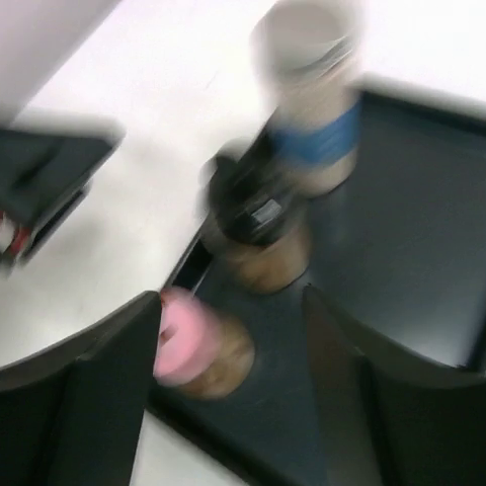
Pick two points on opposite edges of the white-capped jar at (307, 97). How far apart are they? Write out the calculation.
Real size ≈ 5.3 cm
Edge pixels: (277, 99), (356, 96)
Size in the image = sqrt((356 - 277)^2 + (99 - 96)^2) = 79 px
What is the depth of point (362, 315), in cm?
30.5
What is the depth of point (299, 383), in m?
0.295
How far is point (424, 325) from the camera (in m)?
0.293
